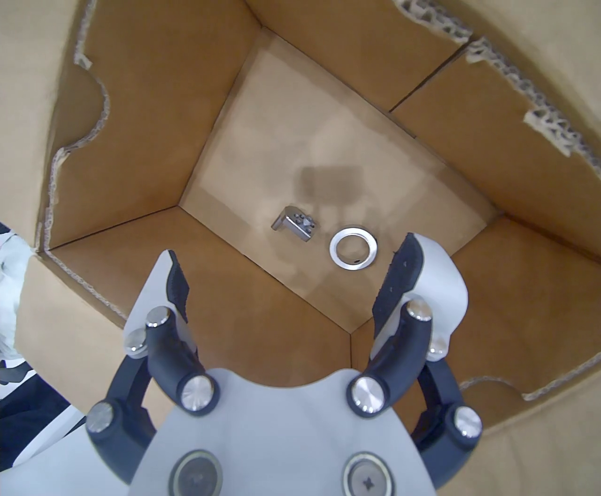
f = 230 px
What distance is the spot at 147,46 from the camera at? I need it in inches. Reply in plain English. The picture puts the spot at 147,46 at a depth of 5.2 inches.
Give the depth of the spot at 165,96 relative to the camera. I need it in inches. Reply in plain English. The estimated depth of the spot at 165,96 from the camera is 6.7 inches.
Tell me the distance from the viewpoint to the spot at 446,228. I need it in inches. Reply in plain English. The depth of the spot at 446,228 is 9.0 inches.
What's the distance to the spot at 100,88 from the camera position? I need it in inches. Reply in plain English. The spot at 100,88 sits 4.9 inches from the camera.
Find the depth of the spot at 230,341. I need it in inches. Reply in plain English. The estimated depth of the spot at 230,341 from the camera is 7.6 inches.
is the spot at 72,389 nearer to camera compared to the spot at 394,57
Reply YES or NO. NO
